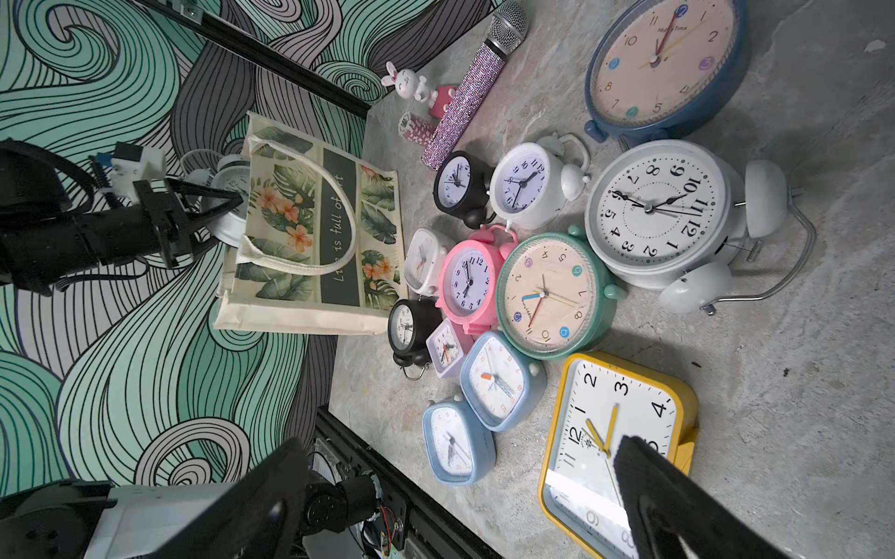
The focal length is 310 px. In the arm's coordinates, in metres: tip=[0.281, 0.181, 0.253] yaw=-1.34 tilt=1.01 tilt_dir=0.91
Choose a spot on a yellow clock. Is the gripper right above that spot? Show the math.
Yellow clock: pixel (616, 398)
Spot straight below the gripper: (661, 401)
Offset right in the picture ~ -0.034 m
Offset up in the picture ~ 0.000 m
Picture right, in the arm's axes = (cos(yaw), sin(yaw)) = (cos(-1.34), sin(-1.34)) = (0.229, -0.973)
Picture up, in the arm's axes = (-sin(yaw), cos(yaw)) = (0.973, 0.229)
Move = offset right * picture right + offset up * picture up = -0.034 * (0.229, -0.973) + 0.000 * (0.973, 0.229) = (-0.008, 0.033) m
Goal = tip + move = (0.281, 0.181) + (-0.008, 0.033) = (0.273, 0.214) m
Length of the move = sqrt((-0.008)**2 + 0.033**2) = 0.034 m
Lined up (within 0.02 m)? 0.034 >= 0.02, so no
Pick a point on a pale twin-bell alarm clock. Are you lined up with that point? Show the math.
Pale twin-bell alarm clock: pixel (533, 183)
Spot straight below the gripper: (661, 401)
Offset right in the picture ~ -0.094 m
Offset up in the picture ~ 0.213 m
Picture right, in the arm's axes = (cos(yaw), sin(yaw)) = (cos(-1.34), sin(-1.34)) = (0.229, -0.973)
Picture up, in the arm's axes = (-sin(yaw), cos(yaw)) = (0.973, 0.229)
Move = offset right * picture right + offset up * picture up = -0.094 * (0.229, -0.973) + 0.213 * (0.973, 0.229) = (0.186, 0.140) m
Goal = tip + move = (0.281, 0.181) + (0.186, 0.140) = (0.467, 0.321) m
Length of the move = sqrt(0.186**2 + 0.140**2) = 0.233 m
Lined up (within 0.02 m)? 0.233 >= 0.02, so no
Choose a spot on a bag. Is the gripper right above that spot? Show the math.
Bag: pixel (309, 276)
Spot straight below the gripper: (661, 401)
Offset right in the picture ~ -0.397 m
Offset up in the picture ~ 0.143 m
Picture right, in the arm's axes = (cos(yaw), sin(yaw)) = (cos(-1.34), sin(-1.34)) = (0.229, -0.973)
Picture up, in the arm's axes = (-sin(yaw), cos(yaw)) = (0.973, 0.229)
Move = offset right * picture right + offset up * picture up = -0.397 * (0.229, -0.973) + 0.143 * (0.973, 0.229) = (0.048, 0.419) m
Goal = tip + move = (0.281, 0.181) + (0.048, 0.419) = (0.329, 0.600) m
Length of the move = sqrt(0.048**2 + 0.419**2) = 0.422 m
Lined up (within 0.02 m)? 0.422 >= 0.02, so no
